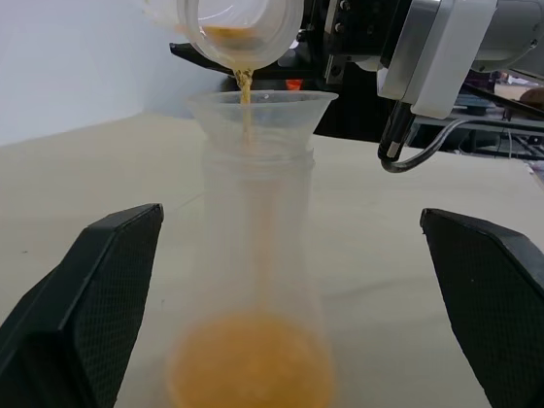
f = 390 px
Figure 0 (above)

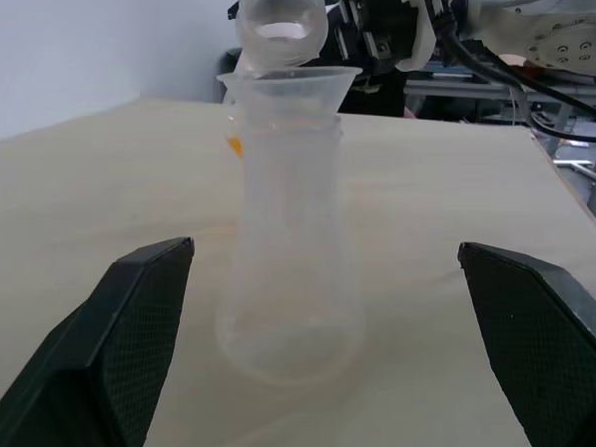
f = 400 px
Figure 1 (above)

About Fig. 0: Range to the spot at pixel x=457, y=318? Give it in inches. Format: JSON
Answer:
{"estimate_in": 3.3}
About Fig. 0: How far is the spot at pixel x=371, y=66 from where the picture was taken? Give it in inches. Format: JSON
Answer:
{"estimate_in": 7.1}
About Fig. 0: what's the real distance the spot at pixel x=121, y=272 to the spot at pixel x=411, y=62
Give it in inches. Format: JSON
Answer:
{"estimate_in": 5.7}
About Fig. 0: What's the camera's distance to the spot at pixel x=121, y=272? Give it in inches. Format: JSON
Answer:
{"estimate_in": 2.8}
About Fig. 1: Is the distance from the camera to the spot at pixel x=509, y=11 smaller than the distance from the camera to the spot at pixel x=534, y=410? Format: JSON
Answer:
{"estimate": false}
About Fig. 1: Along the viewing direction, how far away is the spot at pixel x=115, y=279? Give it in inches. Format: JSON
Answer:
{"estimate_in": 2.7}
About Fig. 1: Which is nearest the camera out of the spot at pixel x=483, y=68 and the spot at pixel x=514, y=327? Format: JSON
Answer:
{"estimate": "spot at pixel x=514, y=327"}
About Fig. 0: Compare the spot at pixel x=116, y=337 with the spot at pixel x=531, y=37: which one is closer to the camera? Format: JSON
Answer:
{"estimate": "spot at pixel x=116, y=337"}
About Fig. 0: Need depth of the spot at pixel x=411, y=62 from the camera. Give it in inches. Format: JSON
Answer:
{"estimate_in": 6.3}
